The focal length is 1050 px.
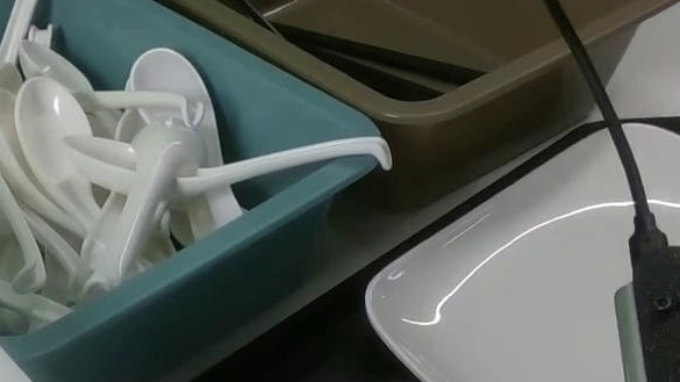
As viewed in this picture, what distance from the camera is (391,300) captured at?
505 millimetres

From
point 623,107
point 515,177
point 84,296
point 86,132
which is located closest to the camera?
point 84,296

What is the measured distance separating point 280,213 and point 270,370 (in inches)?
3.42

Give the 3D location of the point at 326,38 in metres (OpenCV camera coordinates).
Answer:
(-0.010, -0.106, 0.744)

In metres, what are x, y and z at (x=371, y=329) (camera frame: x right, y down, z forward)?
(0.016, 0.068, 0.520)

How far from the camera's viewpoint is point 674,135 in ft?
2.011

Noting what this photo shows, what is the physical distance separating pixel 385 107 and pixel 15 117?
0.185 m

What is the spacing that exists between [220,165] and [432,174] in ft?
0.381

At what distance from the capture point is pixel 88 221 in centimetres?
48.7

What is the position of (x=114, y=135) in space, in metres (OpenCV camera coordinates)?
(-0.117, -0.030, 0.541)

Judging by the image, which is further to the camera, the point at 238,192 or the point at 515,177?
the point at 515,177

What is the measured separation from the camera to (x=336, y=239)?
584 millimetres

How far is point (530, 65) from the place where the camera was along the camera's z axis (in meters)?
0.560

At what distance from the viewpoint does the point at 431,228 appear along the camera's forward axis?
577 millimetres

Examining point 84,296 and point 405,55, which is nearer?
point 84,296

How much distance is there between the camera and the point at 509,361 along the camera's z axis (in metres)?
0.501

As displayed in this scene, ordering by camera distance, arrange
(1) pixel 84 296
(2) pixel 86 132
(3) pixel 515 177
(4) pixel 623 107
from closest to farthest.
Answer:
(1) pixel 84 296
(2) pixel 86 132
(3) pixel 515 177
(4) pixel 623 107

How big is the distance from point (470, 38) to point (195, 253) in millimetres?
376

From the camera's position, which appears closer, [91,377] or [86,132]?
[91,377]

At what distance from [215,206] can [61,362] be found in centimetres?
13.4

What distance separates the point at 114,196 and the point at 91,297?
0.077 meters

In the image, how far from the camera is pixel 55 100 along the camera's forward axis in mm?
529

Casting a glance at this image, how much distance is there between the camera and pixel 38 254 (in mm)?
482
